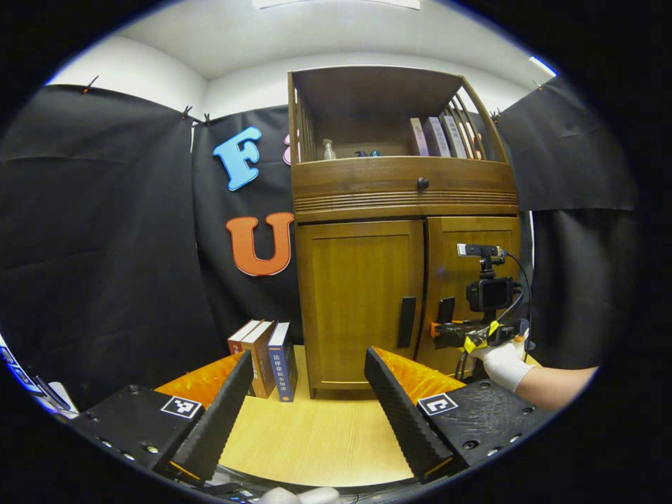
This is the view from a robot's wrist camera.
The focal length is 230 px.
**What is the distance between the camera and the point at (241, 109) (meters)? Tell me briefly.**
From the lens, the point at (241, 109) is about 0.94 m away.

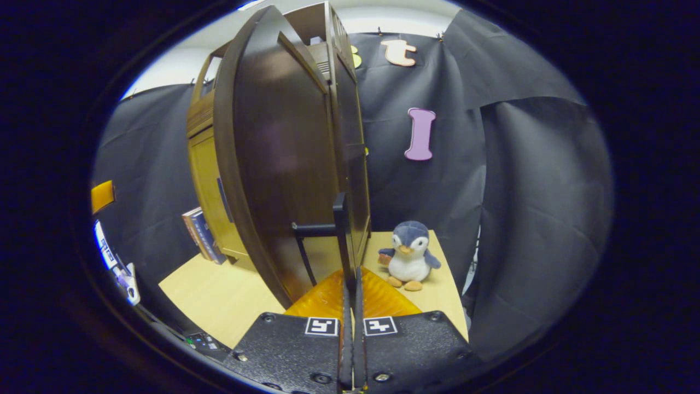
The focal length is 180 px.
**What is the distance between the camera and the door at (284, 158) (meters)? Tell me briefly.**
From the lens, the door at (284, 158) is about 0.14 m away.

